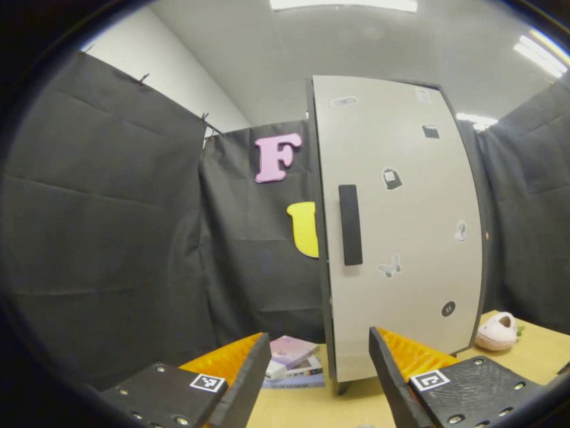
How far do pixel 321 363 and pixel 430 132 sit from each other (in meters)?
0.853

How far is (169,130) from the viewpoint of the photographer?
1048 mm

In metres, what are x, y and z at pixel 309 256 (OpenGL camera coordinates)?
(0.121, -0.244, -1.070)

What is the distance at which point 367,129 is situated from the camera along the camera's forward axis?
43.9 centimetres

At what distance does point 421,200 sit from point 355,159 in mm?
178

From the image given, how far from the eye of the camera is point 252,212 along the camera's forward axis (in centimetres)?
121.2

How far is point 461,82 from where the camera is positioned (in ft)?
4.447

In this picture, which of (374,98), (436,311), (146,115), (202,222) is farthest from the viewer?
(202,222)

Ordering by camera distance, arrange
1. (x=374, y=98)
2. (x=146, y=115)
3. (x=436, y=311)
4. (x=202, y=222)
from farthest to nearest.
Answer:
(x=202, y=222) > (x=146, y=115) > (x=374, y=98) > (x=436, y=311)

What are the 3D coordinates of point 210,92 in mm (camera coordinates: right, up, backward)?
(-972, 1686, -2154)

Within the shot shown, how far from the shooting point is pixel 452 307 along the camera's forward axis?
0.343 metres

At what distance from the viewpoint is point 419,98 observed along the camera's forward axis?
0.430 metres

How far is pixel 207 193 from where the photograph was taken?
1.239m

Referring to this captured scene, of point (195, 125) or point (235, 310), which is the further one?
point (195, 125)

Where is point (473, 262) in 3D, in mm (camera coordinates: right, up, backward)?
(436, -129, -348)

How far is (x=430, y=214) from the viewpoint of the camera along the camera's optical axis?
15.21 inches

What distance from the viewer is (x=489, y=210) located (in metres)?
0.780

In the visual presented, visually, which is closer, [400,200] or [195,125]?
[400,200]

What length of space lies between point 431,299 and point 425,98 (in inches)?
23.73

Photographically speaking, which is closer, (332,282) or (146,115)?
(332,282)

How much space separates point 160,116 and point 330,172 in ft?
3.635

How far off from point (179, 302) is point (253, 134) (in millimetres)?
1258

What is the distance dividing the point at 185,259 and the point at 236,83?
2.626 m
